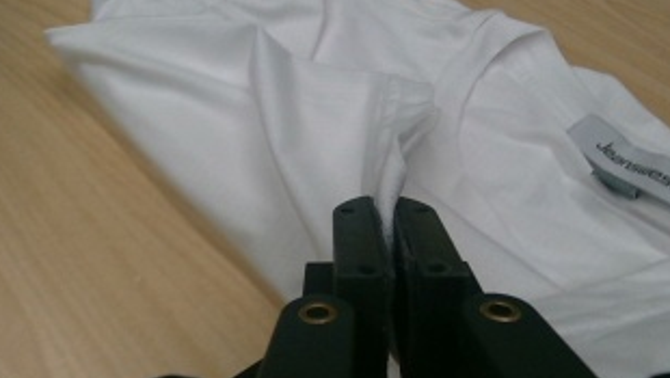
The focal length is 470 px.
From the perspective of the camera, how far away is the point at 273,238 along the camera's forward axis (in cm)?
15.2

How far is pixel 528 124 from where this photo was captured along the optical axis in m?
0.19

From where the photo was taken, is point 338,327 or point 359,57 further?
point 359,57

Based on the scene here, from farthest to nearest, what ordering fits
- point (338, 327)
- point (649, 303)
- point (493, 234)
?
1. point (493, 234)
2. point (649, 303)
3. point (338, 327)

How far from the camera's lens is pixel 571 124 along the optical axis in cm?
18.7

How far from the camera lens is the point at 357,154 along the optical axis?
0.483 feet

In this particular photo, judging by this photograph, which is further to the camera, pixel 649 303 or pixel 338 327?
pixel 649 303

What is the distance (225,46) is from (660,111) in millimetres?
188

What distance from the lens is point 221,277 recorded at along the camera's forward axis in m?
0.16

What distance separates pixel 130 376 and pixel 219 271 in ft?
0.13

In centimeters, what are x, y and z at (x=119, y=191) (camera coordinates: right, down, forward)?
(-7.9, 0.1, 17.3)

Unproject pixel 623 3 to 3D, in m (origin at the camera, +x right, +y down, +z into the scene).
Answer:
(0.151, -0.097, 0.246)

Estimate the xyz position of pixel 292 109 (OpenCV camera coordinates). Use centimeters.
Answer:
(-1.4, -2.7, 16.3)

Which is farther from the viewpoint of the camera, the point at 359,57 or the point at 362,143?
the point at 359,57

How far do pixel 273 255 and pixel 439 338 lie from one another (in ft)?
0.28

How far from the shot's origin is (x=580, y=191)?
174 mm

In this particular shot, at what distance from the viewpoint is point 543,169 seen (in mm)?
178

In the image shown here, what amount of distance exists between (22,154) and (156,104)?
2.30 inches

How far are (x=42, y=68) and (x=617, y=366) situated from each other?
0.24 m

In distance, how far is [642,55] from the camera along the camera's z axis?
22.5cm

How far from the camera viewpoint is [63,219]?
0.546ft

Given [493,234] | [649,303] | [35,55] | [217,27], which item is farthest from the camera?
[35,55]
